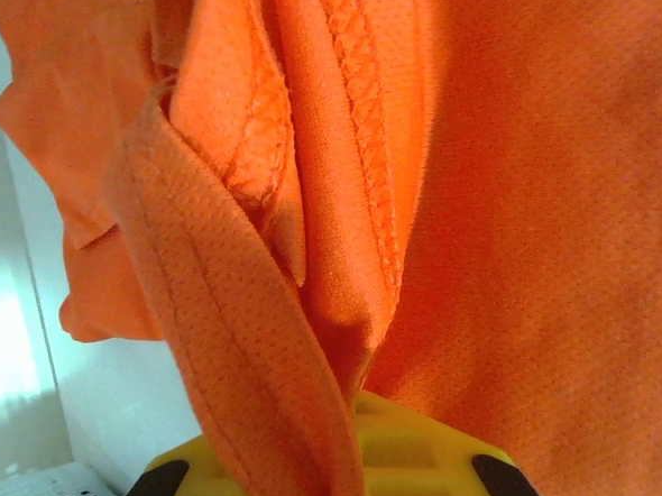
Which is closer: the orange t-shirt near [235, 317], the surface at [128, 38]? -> the orange t-shirt near [235, 317]
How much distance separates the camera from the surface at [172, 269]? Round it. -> about 7 cm
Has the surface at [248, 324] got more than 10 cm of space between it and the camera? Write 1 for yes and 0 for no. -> 0
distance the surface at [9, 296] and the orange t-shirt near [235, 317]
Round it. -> about 42 cm
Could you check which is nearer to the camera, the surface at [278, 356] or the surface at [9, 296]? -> the surface at [278, 356]
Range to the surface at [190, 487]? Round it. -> about 6 cm
